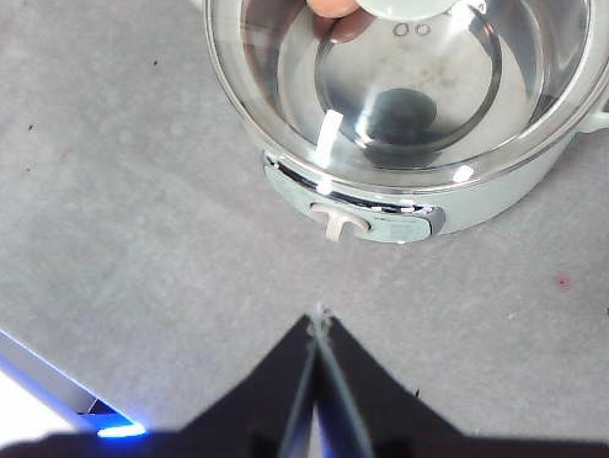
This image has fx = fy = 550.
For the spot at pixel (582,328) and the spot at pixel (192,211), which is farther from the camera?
the spot at pixel (192,211)
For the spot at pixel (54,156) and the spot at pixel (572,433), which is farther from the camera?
the spot at pixel (54,156)
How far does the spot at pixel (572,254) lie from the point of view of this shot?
0.399 m
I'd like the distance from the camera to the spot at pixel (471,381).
0.395 m
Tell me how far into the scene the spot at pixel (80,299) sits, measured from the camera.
0.453 m
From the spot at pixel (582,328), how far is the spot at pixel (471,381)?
0.087 m
